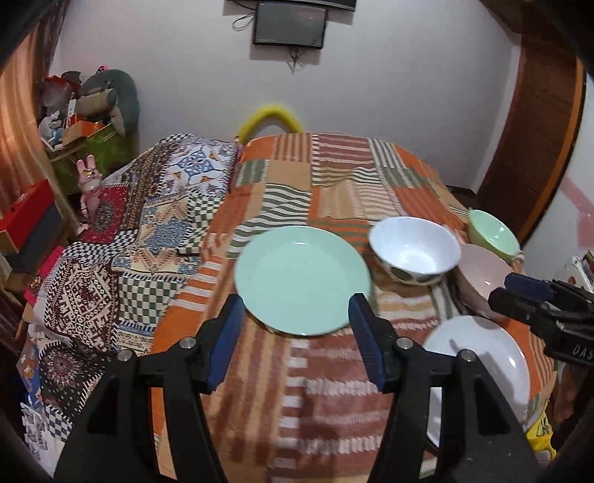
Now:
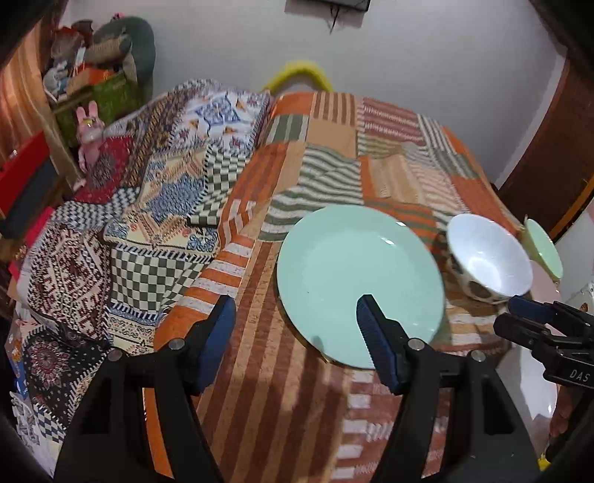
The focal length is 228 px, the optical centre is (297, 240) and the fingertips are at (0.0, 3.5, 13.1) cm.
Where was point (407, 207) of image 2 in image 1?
[344, 221]
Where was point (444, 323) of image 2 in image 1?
[372, 304]
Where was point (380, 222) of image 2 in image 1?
[315, 235]
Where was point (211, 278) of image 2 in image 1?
[193, 285]
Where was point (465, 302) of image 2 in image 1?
[395, 286]
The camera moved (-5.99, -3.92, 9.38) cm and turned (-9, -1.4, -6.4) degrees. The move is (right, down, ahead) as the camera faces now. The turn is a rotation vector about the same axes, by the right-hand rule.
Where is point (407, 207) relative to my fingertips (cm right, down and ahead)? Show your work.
Match in image 1: (344, 221)
Lens distortion: too large to triangulate
Depth ≈ 30.5 cm
Right of the camera ≈ 16.2 cm
Down from the camera ≈ -4.8 cm
From the fingertips = (right, down, depth) - fingertips = (16.2, -4.8, 30.5) - (0.0, 3.5, 13.1) = (16.2, -8.3, 17.4) cm
Between the fingers? no
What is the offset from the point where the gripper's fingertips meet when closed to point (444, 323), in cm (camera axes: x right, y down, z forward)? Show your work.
Match in image 1: (372, 304)
Lens distortion: too large to triangulate
Depth ≈ 19.8 cm
Right of the camera ≈ 16.0 cm
Down from the camera ≈ 9.1 cm
From the fingertips = (right, down, depth) - fingertips = (16.0, 9.1, 19.8) - (0.0, 3.5, 13.1) = (16.0, 5.6, 6.7) cm
Between the fingers? no
